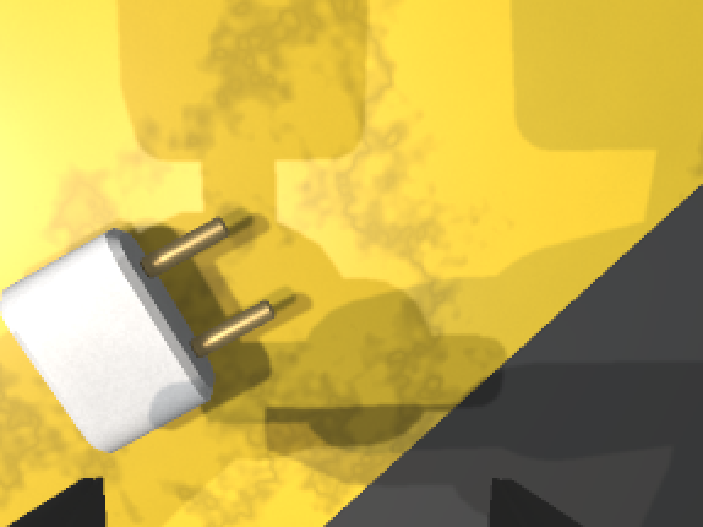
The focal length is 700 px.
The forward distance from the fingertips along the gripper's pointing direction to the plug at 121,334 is 21 millimetres.
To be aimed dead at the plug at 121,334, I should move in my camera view up.
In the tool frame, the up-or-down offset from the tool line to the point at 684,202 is 46 millimetres up.
